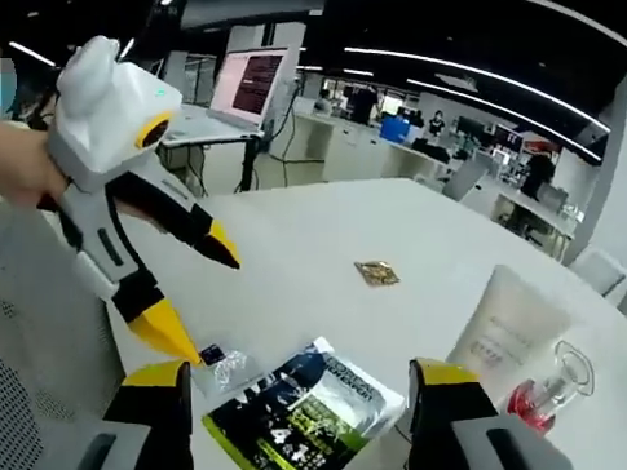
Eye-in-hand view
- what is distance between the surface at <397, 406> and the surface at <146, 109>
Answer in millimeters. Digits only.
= 318
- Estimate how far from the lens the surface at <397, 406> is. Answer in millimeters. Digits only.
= 228
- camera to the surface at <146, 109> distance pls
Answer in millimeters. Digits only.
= 115
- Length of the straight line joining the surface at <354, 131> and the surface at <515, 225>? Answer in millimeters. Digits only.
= 2289
